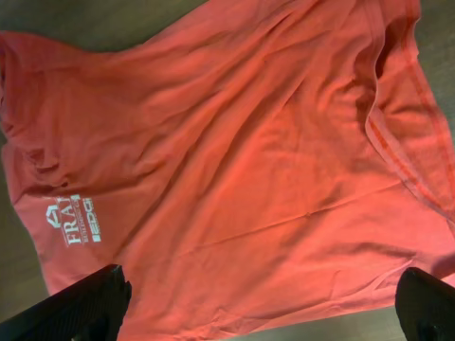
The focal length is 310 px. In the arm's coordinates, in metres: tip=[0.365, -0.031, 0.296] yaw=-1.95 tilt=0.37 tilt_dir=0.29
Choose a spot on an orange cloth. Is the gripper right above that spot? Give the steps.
Orange cloth: pixel (229, 157)
Where the gripper would land: (319, 164)
Offset right in the picture ≈ -0.118 m
Offset up in the picture ≈ 0.006 m
Picture right, in the arm's axes = (cos(yaw), sin(yaw)) = (cos(-1.95), sin(-1.95)) = (-0.370, -0.929)
Picture up, in the arm's axes = (-sin(yaw), cos(yaw)) = (0.929, -0.370)
Move = offset right × picture right + offset up × picture up = -0.118 × (-0.370, -0.929) + 0.006 × (0.929, -0.370) = (0.049, 0.107) m
New position = tip + move = (0.365, -0.031) + (0.049, 0.107) = (0.414, 0.076) m
Length of the move = √(0.049² + 0.107²) = 0.118 m
Lined up (within 0.02 m)? 0.118 ≥ 0.02, so no
